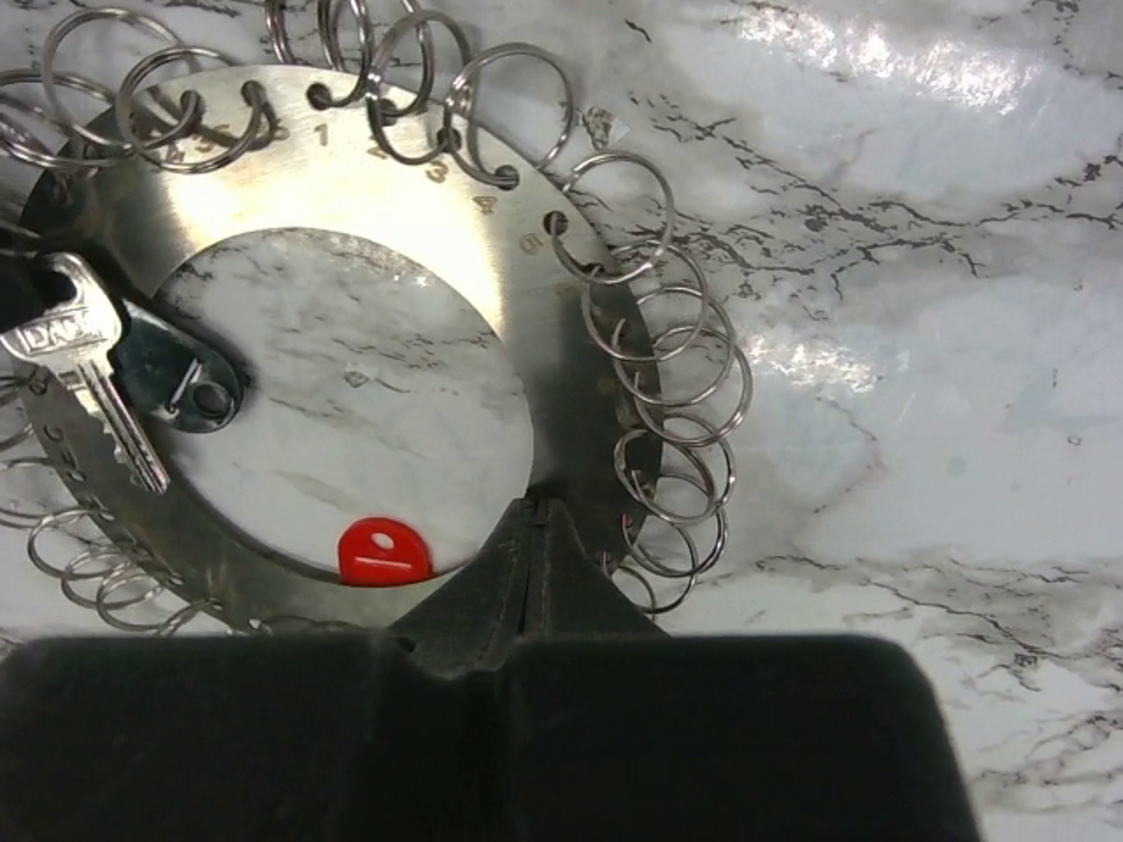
Pushing it toward the image centre, which direction does the red tag at pixel <383, 553> go: right or left?
right

Between the red tag at pixel <383, 553> and the silver key at pixel <72, 341>, which has the smaller pixel column number, counting from the image's left edge: the red tag at pixel <383, 553> or the silver key at pixel <72, 341>?
the silver key

If the image is covered over from the bottom upward, is the silver key at pixel <72, 341> hidden before the red tag at pixel <383, 553>?
no

